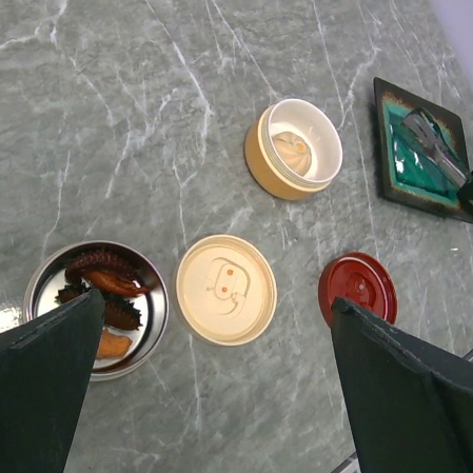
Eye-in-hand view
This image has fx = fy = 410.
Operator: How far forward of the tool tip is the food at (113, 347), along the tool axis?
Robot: 7.9 centimetres.
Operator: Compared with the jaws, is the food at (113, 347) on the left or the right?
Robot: Left.
